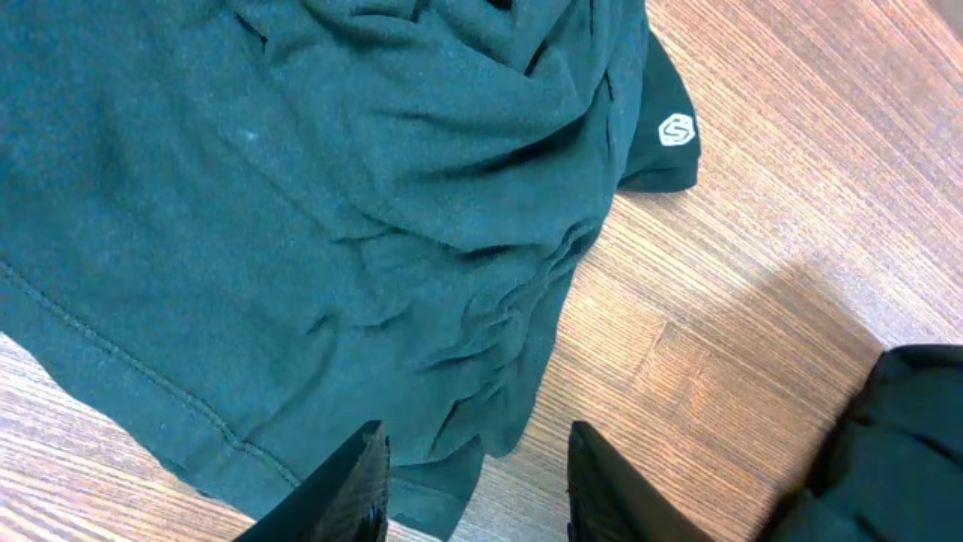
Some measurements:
Query: Which is it in the photo: is the small white logo at (677, 128) to the left or to the right of the garment at (312, 175)? Format: JSON
Result: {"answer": "right"}
Query: Is the garment at (312, 175) a place that the small white logo at (677, 128) reaches by moving closer to the camera or farther from the camera? Format: JSON
Result: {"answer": "closer"}
